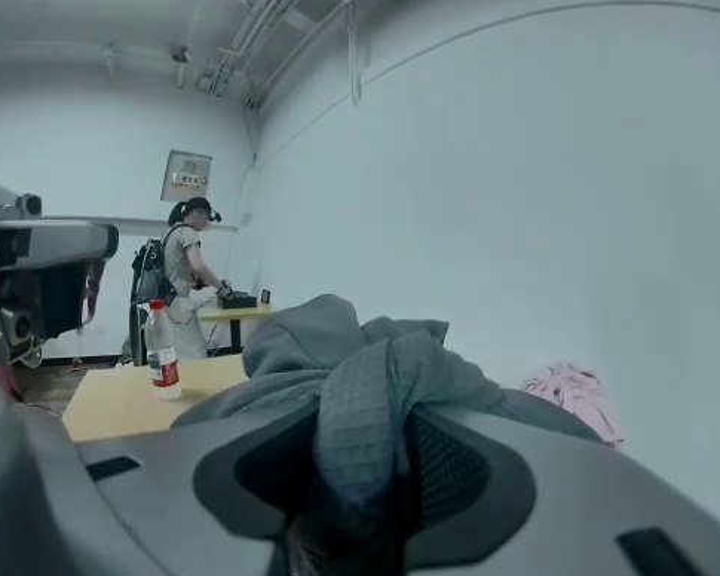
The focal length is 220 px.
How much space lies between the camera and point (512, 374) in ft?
1.983

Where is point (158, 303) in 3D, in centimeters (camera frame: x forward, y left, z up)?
(40.0, 44.9, -3.6)

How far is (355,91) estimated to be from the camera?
3.445 feet

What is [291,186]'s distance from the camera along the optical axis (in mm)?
1569

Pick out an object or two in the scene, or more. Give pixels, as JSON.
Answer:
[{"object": "grey cloth", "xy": [346, 386]}]

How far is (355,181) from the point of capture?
1.086 m

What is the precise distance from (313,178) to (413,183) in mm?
784

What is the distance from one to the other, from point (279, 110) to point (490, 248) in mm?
2341

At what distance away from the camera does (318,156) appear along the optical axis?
132.3 centimetres

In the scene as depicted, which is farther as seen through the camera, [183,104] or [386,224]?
[183,104]

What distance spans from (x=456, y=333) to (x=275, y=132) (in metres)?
2.307

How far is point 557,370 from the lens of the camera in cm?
41.6

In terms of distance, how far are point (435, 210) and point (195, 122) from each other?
8.900 feet

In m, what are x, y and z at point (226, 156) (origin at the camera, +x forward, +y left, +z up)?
(2.058, 1.486, 1.452)

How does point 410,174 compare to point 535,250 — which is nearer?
point 535,250

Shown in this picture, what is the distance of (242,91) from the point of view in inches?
72.70

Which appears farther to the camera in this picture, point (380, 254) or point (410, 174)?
point (380, 254)

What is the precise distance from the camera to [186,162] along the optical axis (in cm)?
180.9
